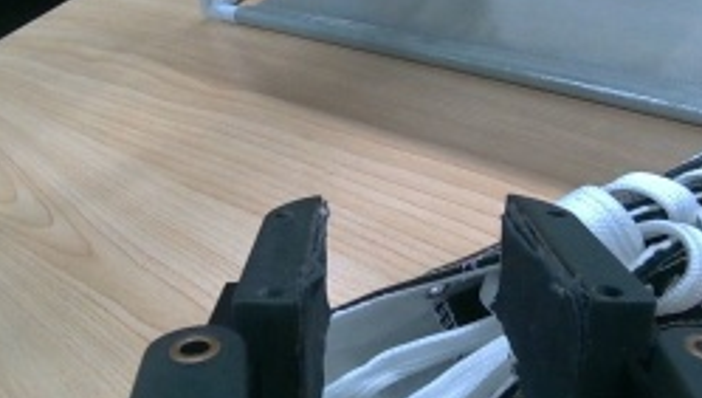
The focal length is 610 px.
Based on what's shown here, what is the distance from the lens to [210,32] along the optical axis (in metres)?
0.422

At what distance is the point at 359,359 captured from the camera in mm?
154

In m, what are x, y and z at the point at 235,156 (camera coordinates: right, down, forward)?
(-0.059, -0.022, 0.315)

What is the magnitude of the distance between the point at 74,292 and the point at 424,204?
0.158 meters

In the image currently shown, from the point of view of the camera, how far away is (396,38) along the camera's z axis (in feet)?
1.161

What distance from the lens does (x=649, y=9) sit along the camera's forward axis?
324 millimetres

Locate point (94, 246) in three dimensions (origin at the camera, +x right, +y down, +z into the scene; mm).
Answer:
(-120, 23, 289)

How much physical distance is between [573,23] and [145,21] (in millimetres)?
304

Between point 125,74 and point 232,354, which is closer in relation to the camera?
point 232,354

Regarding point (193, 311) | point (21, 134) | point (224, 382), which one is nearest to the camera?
point (224, 382)

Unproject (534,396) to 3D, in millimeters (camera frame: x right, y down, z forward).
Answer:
(27, 29, 87)

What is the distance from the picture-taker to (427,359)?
147 millimetres

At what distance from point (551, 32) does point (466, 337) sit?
236mm

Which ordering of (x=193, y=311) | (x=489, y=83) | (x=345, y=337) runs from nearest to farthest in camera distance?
(x=345, y=337), (x=193, y=311), (x=489, y=83)

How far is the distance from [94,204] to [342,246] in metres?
0.141

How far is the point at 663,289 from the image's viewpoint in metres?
0.126

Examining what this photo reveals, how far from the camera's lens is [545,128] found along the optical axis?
0.908ft

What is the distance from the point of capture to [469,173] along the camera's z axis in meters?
0.267

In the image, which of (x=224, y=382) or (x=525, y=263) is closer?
(x=224, y=382)

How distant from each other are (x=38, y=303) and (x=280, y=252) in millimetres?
223

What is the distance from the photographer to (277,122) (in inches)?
12.87

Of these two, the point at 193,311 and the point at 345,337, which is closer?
the point at 345,337

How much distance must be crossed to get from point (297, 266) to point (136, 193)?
9.73 inches
